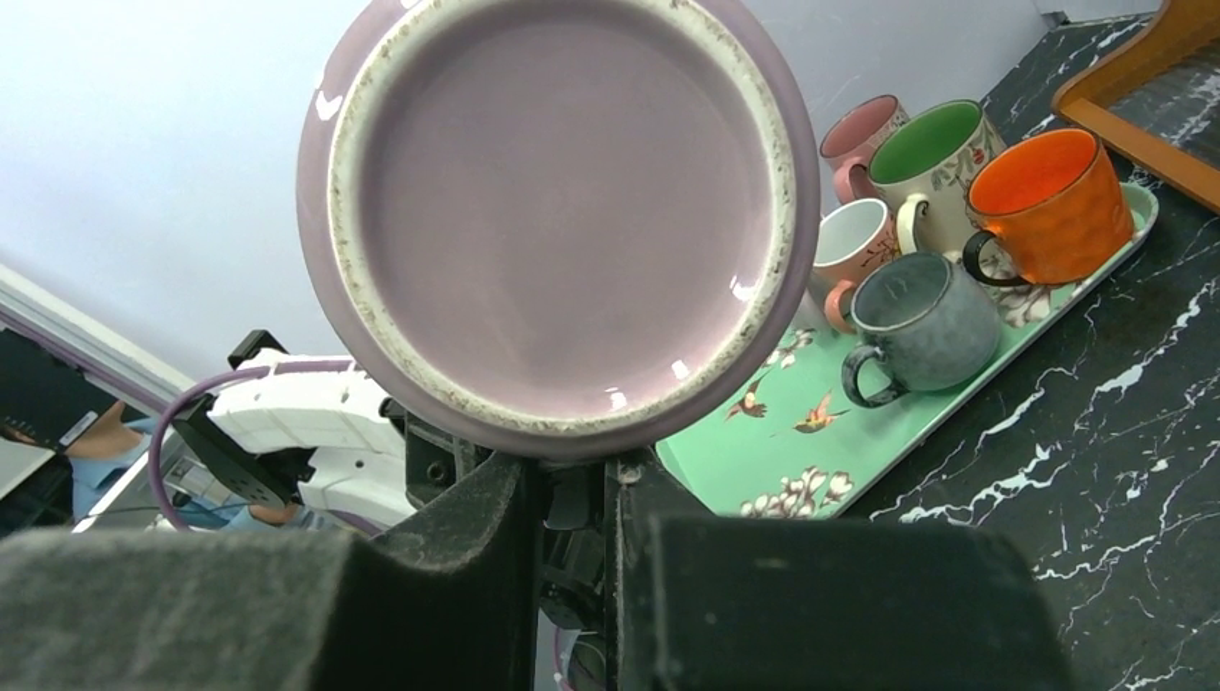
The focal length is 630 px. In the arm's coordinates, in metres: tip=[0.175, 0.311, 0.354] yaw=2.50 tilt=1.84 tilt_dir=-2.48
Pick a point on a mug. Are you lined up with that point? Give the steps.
Mug: at (925, 313)
Going straight down, the gripper lands: below the picture
Gap right in the picture ~ 0.103 m
Gap up in the picture ~ 0.274 m
Picture right, in the arm's axes = (cos(yaw), sin(yaw)) = (cos(2.50), sin(2.50)) = (-0.801, 0.598)
Picture up, in the arm's axes = (-sin(yaw), cos(yaw)) = (-0.598, -0.801)
Move = gap right * picture right + gap up * picture up = 0.103 * (-0.801, 0.598) + 0.274 * (-0.598, -0.801) = (-0.246, -0.158) m
Target = tip + move = (0.175, 0.311) + (-0.246, -0.158) = (-0.071, 0.153) m
Distance to move = sqrt((-0.246)**2 + (-0.158)**2) = 0.292 m
Lined up (within 0.02 m)? 0.292 >= 0.02, so no
